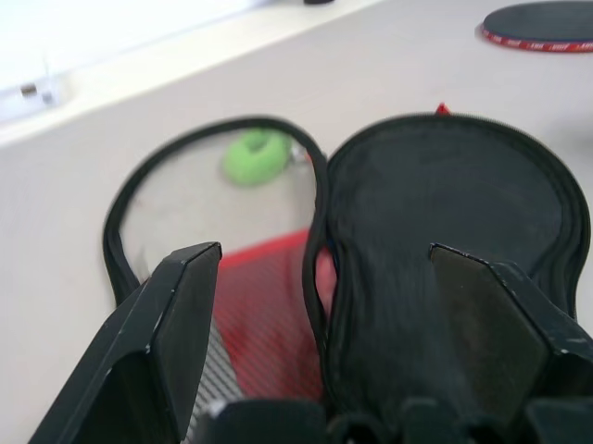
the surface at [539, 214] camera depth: 20.5 cm
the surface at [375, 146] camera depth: 26.0 cm
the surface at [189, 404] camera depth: 7.3 cm
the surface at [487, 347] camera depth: 7.6 cm
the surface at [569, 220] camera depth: 19.8 cm
